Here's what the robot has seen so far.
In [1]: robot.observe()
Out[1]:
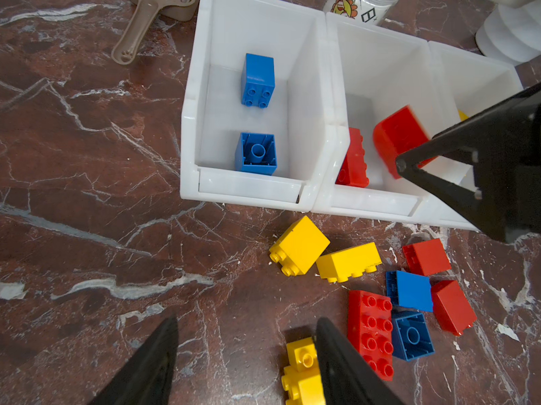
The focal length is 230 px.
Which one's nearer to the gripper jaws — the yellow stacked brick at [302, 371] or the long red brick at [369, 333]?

the yellow stacked brick

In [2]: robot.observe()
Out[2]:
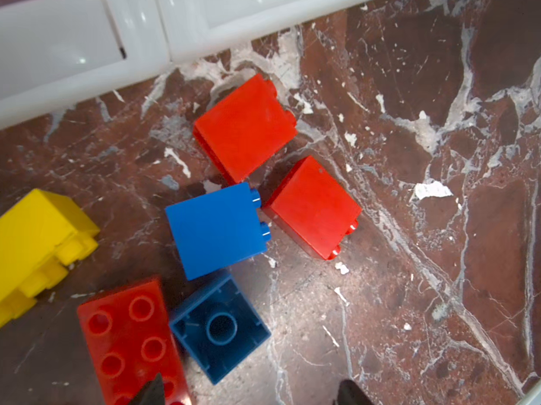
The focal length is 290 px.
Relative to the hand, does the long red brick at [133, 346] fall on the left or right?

left

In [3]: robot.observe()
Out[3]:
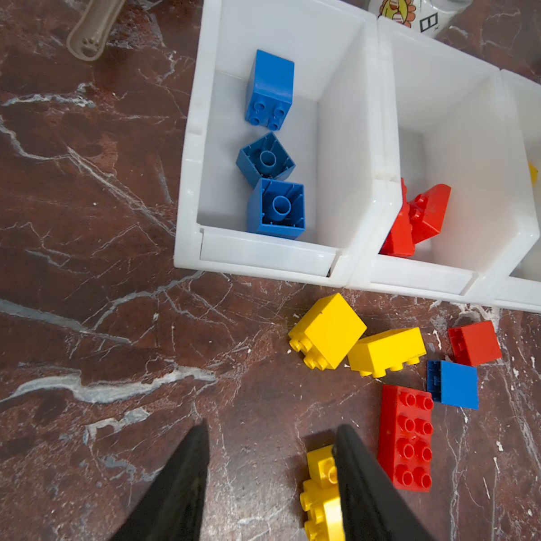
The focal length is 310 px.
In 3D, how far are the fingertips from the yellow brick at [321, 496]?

0.13 m

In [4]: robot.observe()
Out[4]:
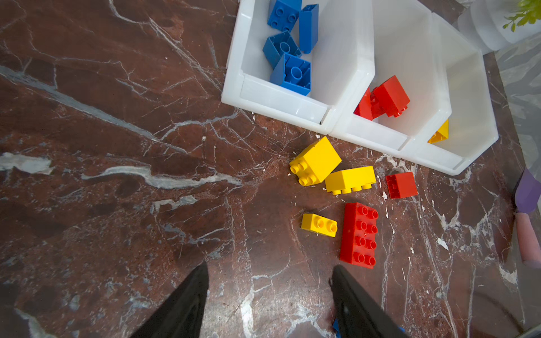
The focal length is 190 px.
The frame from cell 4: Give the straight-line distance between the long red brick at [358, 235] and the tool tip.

0.16 m

